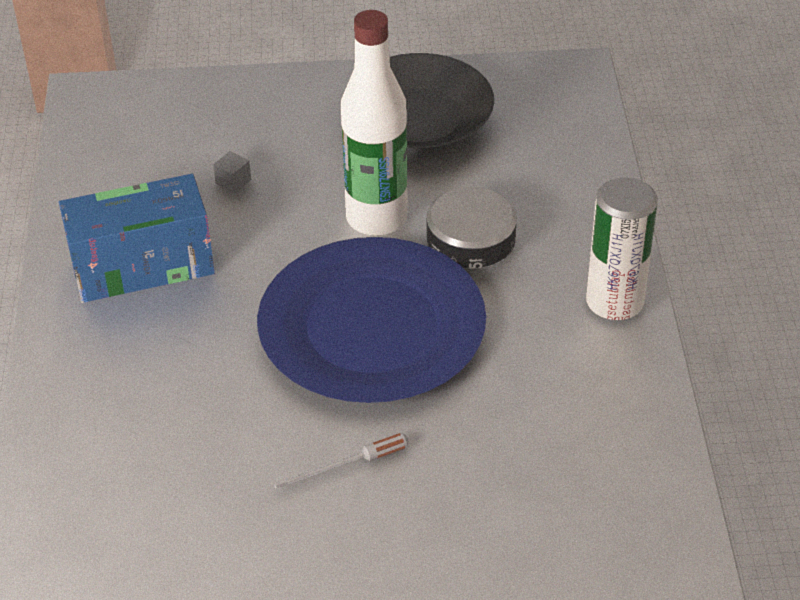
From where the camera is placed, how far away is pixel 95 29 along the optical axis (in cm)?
281.8

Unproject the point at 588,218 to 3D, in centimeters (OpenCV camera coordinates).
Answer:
(18.3, -7.9, 159.5)

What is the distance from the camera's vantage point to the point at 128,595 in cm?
129.7

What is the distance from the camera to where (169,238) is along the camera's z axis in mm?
1499

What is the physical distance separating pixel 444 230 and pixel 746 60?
64.96 inches

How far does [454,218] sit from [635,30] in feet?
5.428

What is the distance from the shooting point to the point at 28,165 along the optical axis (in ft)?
9.335

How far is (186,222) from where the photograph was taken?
1.491 meters

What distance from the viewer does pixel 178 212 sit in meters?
1.495

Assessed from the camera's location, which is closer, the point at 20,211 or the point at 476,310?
the point at 476,310

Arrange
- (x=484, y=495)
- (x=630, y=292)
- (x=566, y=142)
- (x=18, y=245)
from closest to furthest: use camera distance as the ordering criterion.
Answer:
(x=484, y=495)
(x=630, y=292)
(x=566, y=142)
(x=18, y=245)

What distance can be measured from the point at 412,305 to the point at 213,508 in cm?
28.1

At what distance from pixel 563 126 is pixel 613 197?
0.953ft

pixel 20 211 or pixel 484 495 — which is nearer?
pixel 484 495

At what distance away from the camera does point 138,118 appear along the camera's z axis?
171.0cm

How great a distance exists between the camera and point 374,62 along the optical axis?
145.2 centimetres

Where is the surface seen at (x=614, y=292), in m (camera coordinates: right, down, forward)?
(0.192, -0.007, 1.468)
